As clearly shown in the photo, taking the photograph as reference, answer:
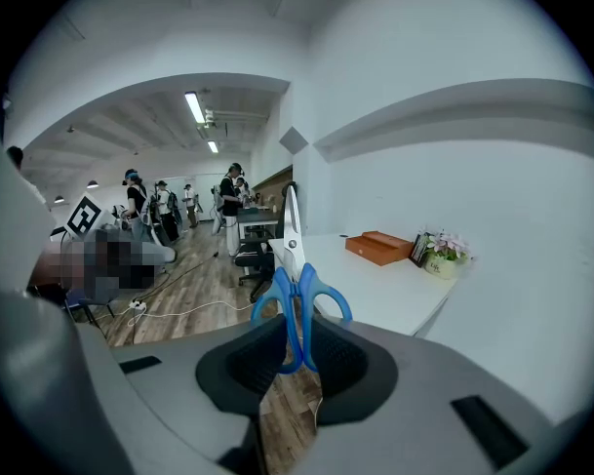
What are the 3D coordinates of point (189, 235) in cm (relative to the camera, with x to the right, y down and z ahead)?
(-339.8, -7.6, 408.0)

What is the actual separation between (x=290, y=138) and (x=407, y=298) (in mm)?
1578

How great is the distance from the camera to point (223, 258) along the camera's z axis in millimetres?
2607

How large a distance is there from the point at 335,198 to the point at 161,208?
4.350 meters

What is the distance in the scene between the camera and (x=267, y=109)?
9.834 ft

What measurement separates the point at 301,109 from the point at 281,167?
4.138ft

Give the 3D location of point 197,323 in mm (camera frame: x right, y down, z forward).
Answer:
(-961, 825, 1140)

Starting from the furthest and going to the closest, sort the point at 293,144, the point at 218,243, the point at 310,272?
the point at 218,243 > the point at 293,144 > the point at 310,272

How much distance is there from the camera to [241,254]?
159.4 centimetres

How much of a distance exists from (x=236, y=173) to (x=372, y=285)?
9.755 feet

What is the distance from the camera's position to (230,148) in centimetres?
500.4

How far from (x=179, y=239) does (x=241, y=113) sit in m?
3.788

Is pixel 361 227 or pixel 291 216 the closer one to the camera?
pixel 291 216

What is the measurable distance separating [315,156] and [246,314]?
167.7cm

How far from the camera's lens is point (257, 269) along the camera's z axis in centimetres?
203.6

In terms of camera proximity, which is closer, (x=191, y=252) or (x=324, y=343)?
(x=324, y=343)

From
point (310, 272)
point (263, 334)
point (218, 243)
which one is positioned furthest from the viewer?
point (218, 243)

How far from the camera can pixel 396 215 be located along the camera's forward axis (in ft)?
2.497

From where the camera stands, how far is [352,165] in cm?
104.7

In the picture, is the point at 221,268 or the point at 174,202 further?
the point at 174,202

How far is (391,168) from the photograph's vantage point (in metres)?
0.751

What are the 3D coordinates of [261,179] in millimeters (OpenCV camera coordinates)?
(-961, -1585, 3858)

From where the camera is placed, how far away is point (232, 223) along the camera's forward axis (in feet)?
8.852
